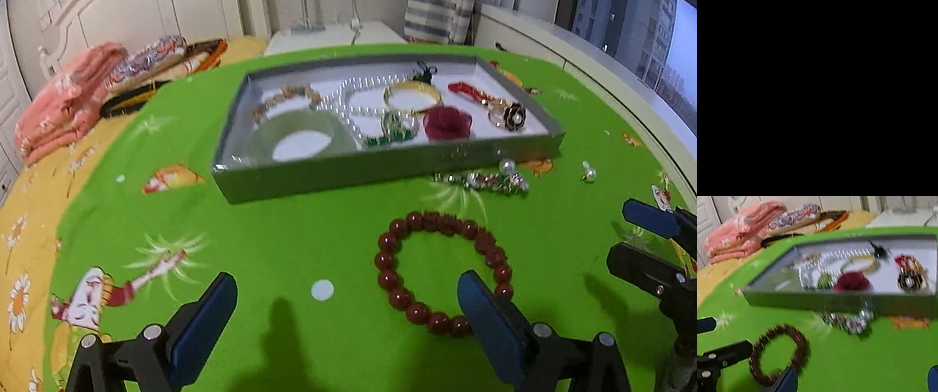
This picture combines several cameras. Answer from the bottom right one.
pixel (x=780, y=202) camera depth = 160.2 centimeters
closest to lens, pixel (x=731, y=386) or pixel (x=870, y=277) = pixel (x=731, y=386)
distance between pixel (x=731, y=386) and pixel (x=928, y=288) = 26.6 centimeters
